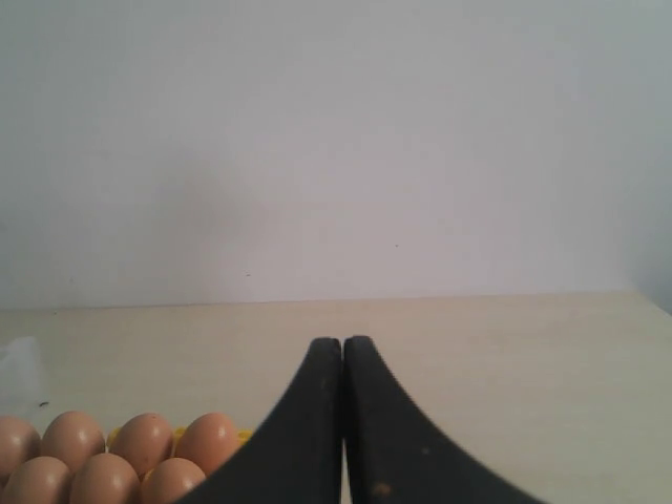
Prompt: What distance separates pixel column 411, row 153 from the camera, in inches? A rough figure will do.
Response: 26

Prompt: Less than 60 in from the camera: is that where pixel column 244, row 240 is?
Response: yes

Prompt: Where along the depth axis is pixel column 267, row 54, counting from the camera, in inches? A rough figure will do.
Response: 24

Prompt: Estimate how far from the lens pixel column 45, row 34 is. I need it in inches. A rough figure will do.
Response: 24

